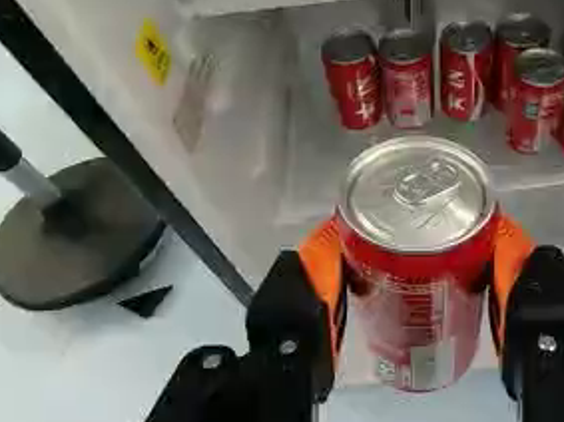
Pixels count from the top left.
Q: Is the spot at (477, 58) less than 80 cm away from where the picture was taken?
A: Yes
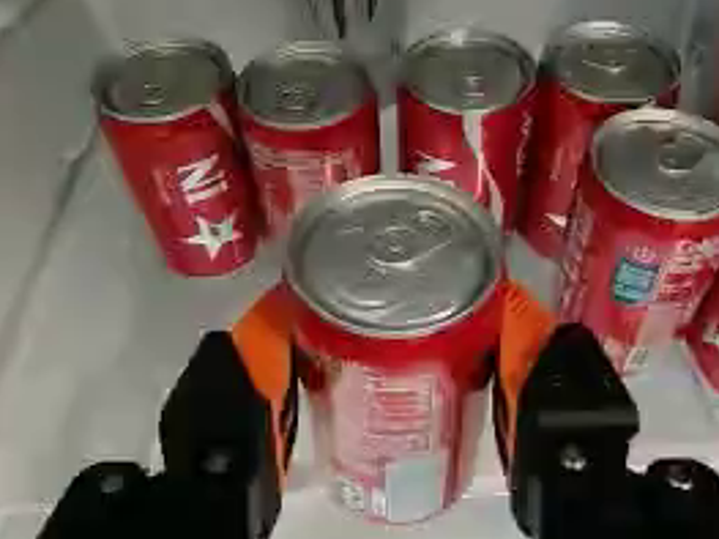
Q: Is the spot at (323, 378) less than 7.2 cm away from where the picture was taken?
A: No
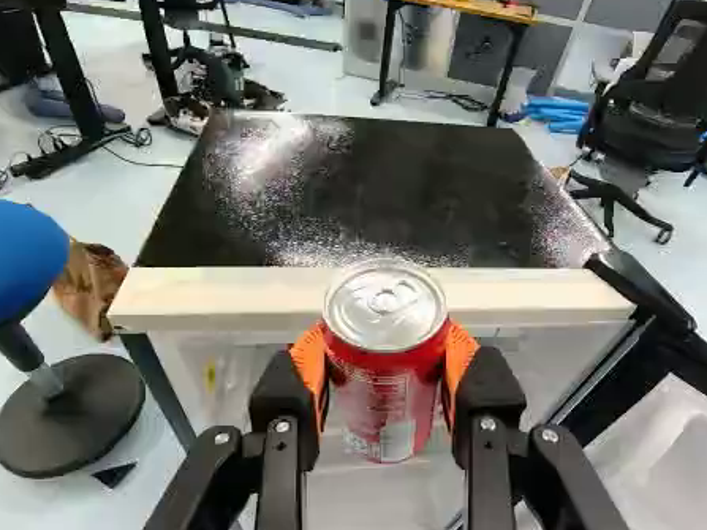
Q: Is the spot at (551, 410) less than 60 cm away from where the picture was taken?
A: Yes
